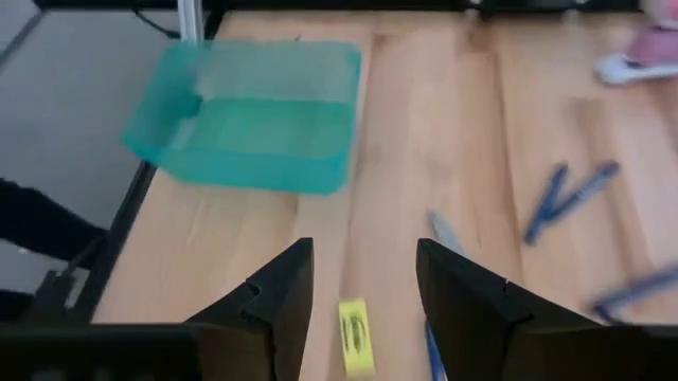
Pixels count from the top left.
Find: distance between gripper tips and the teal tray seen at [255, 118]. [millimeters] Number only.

281

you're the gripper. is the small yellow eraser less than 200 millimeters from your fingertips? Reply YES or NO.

YES.

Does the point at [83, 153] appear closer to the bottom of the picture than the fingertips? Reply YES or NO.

NO.

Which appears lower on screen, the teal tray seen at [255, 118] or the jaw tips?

The jaw tips.

